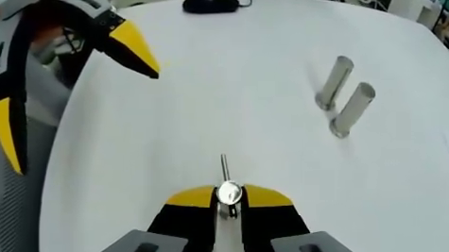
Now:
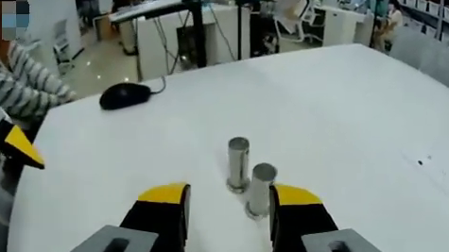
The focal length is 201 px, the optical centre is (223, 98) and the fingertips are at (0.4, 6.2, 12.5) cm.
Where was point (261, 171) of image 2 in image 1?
[364, 88]
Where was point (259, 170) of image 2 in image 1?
[364, 86]
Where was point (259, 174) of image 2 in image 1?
[363, 90]
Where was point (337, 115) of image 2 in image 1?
[403, 77]
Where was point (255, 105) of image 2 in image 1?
[338, 41]
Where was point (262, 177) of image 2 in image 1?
[365, 93]
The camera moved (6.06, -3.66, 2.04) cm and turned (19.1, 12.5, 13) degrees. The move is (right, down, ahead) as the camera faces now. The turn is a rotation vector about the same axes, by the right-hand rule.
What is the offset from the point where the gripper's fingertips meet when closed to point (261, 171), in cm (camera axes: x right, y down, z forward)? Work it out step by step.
Same point in image 1: (364, 88)
Lens distortion: too large to triangulate
Depth ~ 14.6 cm
Right of the camera ~ 2.9 cm
Down from the camera ~ 5.6 cm
From the fingertips = (right, down, depth) - fingertips = (2.9, 5.6, 14.6) - (0.4, 6.2, 12.5) = (2.5, -0.6, 2.1) cm
Between the fingers? no
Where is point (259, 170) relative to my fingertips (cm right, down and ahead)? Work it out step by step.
Same point in image 1: (364, 86)
Lens distortion: too large to triangulate
Depth ~ 14.7 cm
Right of the camera ~ 2.8 cm
Down from the camera ~ 5.6 cm
From the fingertips = (right, down, depth) - fingertips = (2.8, 5.6, 14.7) - (0.4, 6.2, 12.5) = (2.4, -0.6, 2.2) cm
Between the fingers? no
